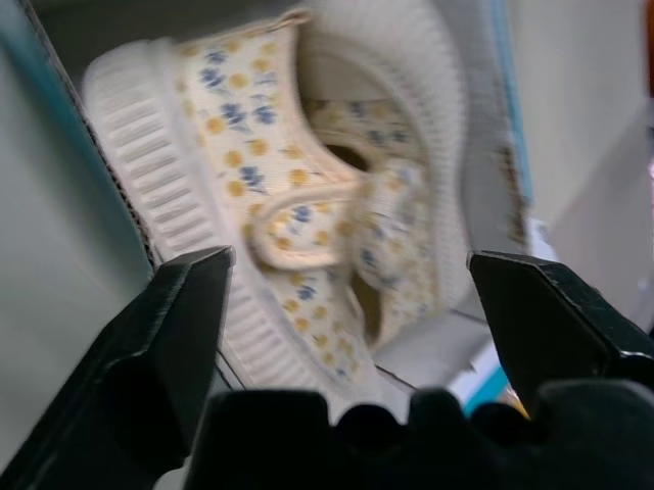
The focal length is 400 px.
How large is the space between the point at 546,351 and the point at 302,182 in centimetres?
10.1

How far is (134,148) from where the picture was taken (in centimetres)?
12.1

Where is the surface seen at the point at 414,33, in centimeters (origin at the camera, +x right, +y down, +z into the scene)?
(3.1, -7.3, 13.7)

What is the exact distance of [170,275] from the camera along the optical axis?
75 mm

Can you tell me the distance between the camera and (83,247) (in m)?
0.15

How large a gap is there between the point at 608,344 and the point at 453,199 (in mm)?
114

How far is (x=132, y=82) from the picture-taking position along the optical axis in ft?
0.39

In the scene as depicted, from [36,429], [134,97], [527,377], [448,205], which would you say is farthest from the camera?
[448,205]

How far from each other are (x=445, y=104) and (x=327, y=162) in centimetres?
4.9

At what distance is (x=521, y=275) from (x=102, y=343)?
0.249ft

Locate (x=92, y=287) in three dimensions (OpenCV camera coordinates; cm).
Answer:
(-8.7, 1.6, 15.1)

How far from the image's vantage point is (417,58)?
14.1cm

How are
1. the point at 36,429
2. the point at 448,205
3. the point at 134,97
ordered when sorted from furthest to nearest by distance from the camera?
the point at 448,205
the point at 134,97
the point at 36,429

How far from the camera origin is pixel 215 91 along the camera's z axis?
13.1 cm

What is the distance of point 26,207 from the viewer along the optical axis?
0.13m

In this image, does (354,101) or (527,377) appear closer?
(527,377)

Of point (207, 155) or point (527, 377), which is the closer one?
point (527, 377)

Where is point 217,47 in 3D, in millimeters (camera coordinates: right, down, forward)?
(-34, -65, 131)

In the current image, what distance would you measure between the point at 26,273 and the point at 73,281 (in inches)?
0.58

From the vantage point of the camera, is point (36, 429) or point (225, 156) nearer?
point (36, 429)

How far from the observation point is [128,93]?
4.70 inches

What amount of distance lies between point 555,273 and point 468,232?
0.339 feet

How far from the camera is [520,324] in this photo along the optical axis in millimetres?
80
